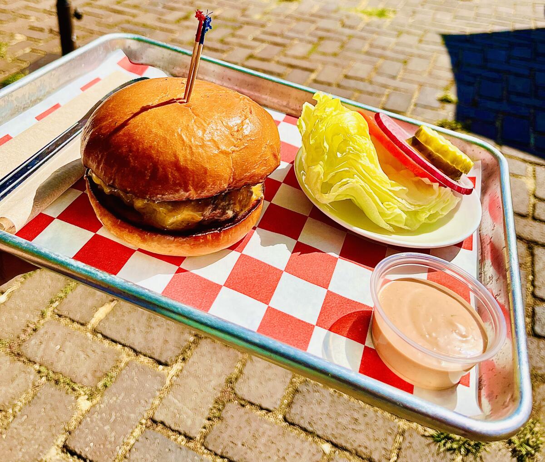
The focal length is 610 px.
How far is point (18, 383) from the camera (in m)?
0.41
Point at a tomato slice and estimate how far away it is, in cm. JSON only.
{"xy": [409, 153], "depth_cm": 37.0}
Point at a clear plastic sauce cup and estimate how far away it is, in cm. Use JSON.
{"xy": [404, 338], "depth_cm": 29.5}
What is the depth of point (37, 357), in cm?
42.4
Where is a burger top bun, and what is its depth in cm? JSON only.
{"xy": [179, 141], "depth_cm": 31.7}
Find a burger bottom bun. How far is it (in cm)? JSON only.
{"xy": [179, 240], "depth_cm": 33.2}
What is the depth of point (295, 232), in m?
0.38
